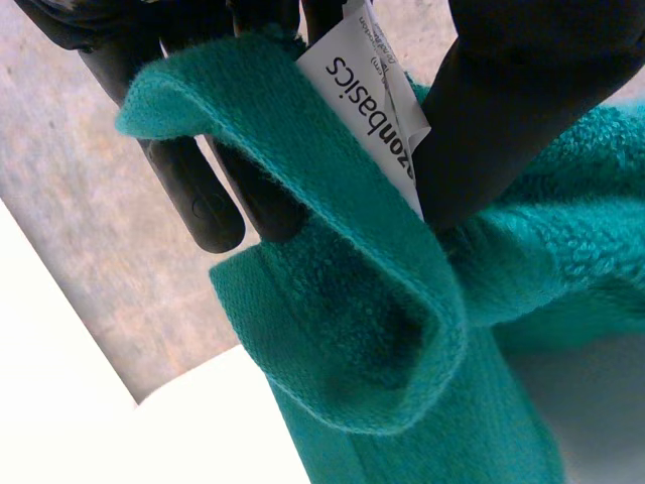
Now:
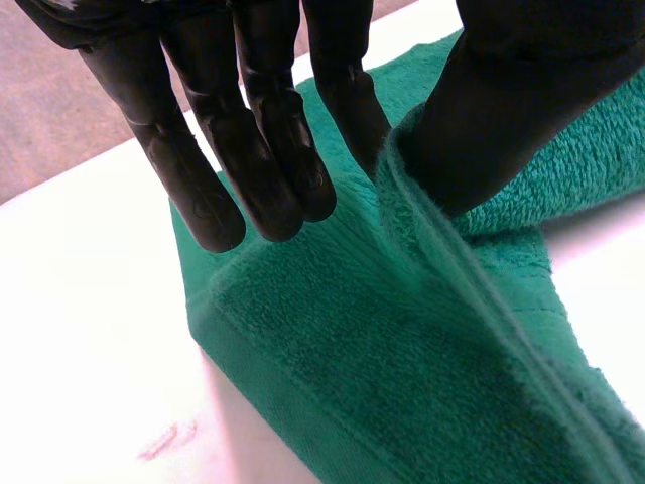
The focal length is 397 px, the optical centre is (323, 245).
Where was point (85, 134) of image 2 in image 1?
[222, 332]
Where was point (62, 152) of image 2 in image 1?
[203, 348]
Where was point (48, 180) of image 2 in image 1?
[189, 372]
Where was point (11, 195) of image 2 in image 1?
[160, 384]
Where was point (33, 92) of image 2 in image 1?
[190, 303]
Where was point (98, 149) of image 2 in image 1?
[230, 344]
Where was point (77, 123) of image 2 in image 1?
[217, 324]
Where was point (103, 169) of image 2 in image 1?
[235, 368]
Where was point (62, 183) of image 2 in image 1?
[201, 377]
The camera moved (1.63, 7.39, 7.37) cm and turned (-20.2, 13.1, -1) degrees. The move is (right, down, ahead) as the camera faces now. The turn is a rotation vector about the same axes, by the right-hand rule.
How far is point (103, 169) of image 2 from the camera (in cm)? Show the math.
Match in image 1: (235, 368)
Lens distortion: small
Corrected for the turn = (235, 368) rotated by (20.2, -13.1, 1) degrees = (138, 225)
Shift in y = 225 - 169 = 56 px
Pixels from centre = 225 - 245 = -20 px
Depth = (focal length * move down - pixels from centre * move ahead) / shift = (397 * 7.39 - (-20) * 7.37) / 56 = (2933.83 - (-147.4)) / 56 = 3081.23 / 56 = 55.0 cm
